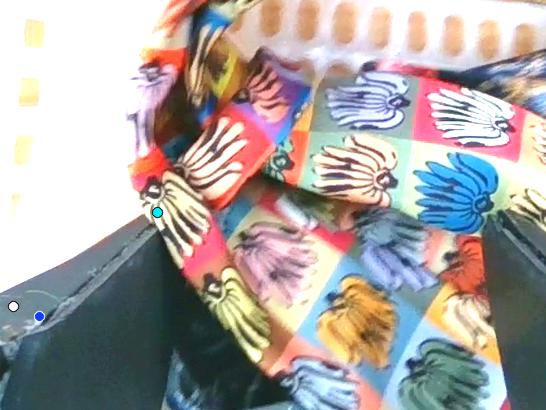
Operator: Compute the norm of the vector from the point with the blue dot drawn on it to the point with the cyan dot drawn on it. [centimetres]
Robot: I'd say 4.4 cm.
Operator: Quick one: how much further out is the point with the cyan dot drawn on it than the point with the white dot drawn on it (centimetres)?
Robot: Depth difference is 3.7 cm.
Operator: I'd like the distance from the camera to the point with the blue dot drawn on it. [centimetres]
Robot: Approximately 9.3 cm.
